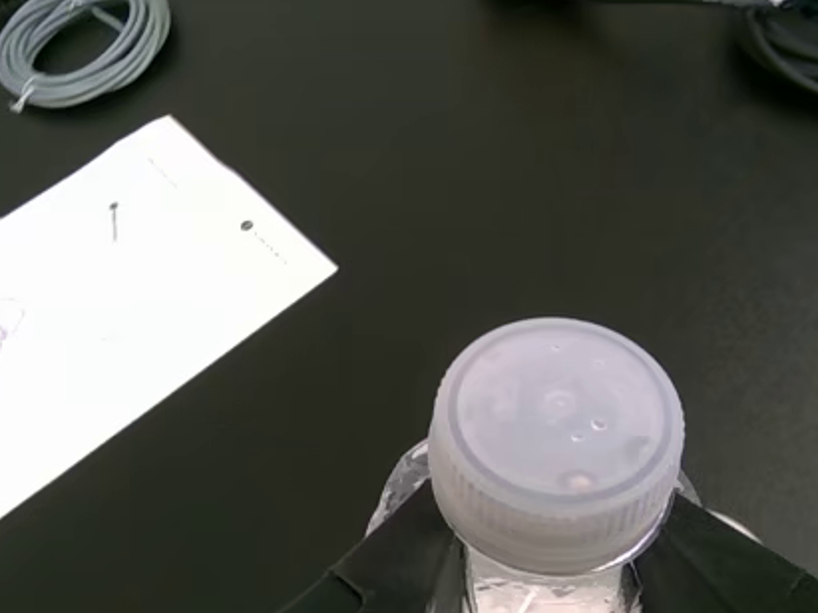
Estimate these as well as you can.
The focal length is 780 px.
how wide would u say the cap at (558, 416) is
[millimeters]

27 mm

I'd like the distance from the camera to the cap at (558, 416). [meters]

0.085 m

